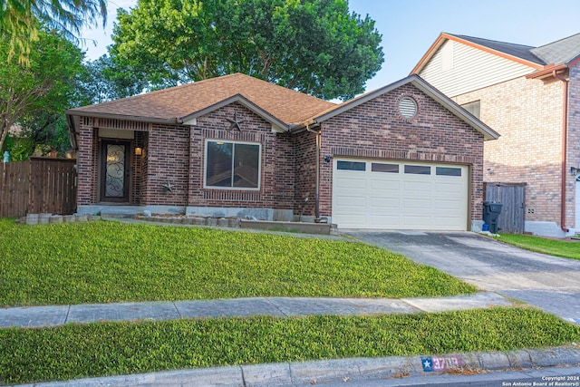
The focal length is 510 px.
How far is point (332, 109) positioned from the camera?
1494 cm

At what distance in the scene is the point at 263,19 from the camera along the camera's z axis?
2575 cm

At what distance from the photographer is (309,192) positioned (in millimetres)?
15430

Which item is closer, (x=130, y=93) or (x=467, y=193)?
(x=467, y=193)

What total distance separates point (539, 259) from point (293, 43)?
18.3 metres

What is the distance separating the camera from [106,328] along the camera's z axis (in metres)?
5.61

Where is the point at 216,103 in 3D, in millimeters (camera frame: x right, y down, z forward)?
(-2181, -2650, 15203)

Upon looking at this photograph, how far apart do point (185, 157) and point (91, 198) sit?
2959mm

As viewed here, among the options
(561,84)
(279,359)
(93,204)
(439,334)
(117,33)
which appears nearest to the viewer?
(279,359)

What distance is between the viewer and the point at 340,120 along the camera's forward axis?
1514 cm

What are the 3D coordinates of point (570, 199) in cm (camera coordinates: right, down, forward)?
(983, 22, 1803)

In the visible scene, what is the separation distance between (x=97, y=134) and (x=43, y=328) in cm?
1174

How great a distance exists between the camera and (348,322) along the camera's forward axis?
632 cm

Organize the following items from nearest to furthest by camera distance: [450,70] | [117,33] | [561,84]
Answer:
1. [561,84]
2. [450,70]
3. [117,33]

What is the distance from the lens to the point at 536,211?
18.8 m

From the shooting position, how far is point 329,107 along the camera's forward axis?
17188mm

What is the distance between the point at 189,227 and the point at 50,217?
11.4 ft

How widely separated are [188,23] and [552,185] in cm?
1811

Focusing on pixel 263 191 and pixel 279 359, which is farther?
pixel 263 191

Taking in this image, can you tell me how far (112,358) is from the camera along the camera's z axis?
486 centimetres

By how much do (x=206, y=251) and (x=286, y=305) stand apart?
3400 millimetres

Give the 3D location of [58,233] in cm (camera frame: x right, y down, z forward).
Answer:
(-494, 85, 1098)

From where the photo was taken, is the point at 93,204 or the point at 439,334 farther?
the point at 93,204
